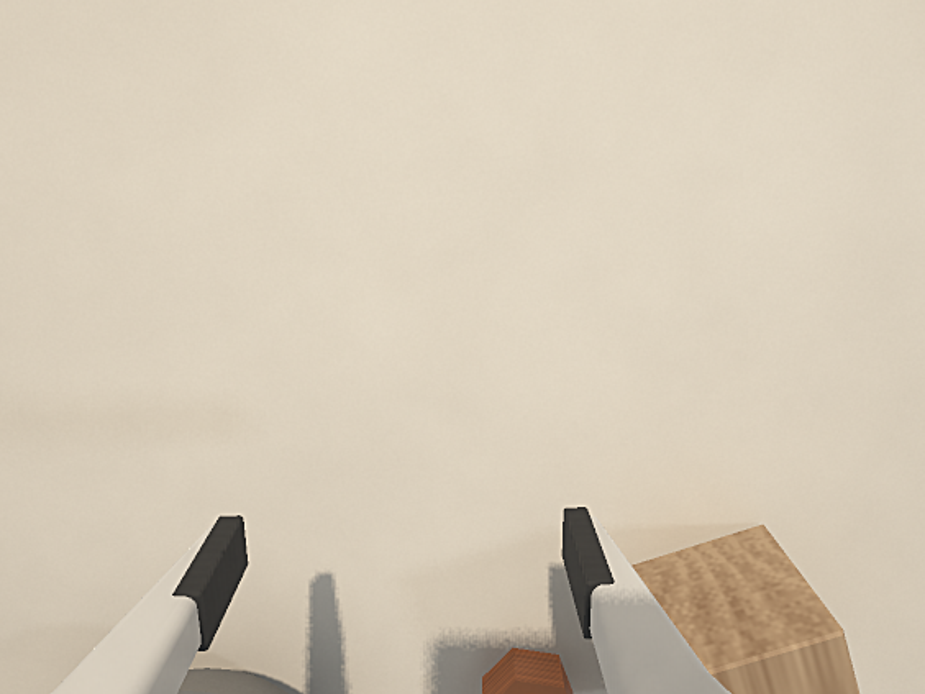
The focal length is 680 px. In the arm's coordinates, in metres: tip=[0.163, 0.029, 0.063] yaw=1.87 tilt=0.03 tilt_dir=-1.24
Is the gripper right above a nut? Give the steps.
Nut: pixel (527, 678)
Going straight down, the gripper lands at: (423, 418)
Error right in the image ≈ 0.029 m
Error up in the image ≈ -0.079 m
Image right, in the arm's axes = (cos(yaw), sin(yaw)) = (cos(1.87), sin(1.87)) = (-0.295, 0.956)
Image up, in the arm's axes = (-sin(yaw), cos(yaw)) = (-0.956, -0.295)
Move = error right × image right + error up × image up = 0.029 × (-0.295, 0.956) + (-0.079) × (-0.956, -0.295) = (0.067, 0.051) m
Goal = tip + move = (0.163, 0.029) + (0.067, 0.051) = (0.230, 0.080) m
Length of the move = √(0.067² + 0.051²) = 0.084 m
Lined up (within 0.02 m)? 0.084 ≥ 0.02, so no
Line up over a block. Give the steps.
Block: pixel (753, 620)
Going straight down, the gripper lands at: (423, 418)
Error right in the image ≈ 0.084 m
Error up in the image ≈ -0.040 m
Image right, in the arm's axes = (cos(yaw), sin(yaw)) = (cos(1.87), sin(1.87)) = (-0.295, 0.956)
Image up, in the arm's axes = (-sin(yaw), cos(yaw)) = (-0.956, -0.295)
Move = error right × image right + error up × image up = 0.084 × (-0.295, 0.956) + (-0.040) × (-0.956, -0.295) = (0.013, 0.092) m
Goal = tip + move = (0.163, 0.029) + (0.013, 0.092) = (0.176, 0.121) m
Length of the move = √(0.013² + 0.092²) = 0.093 m
Lined up already (within 0.02 m)? 0.093 ≥ 0.02, so no
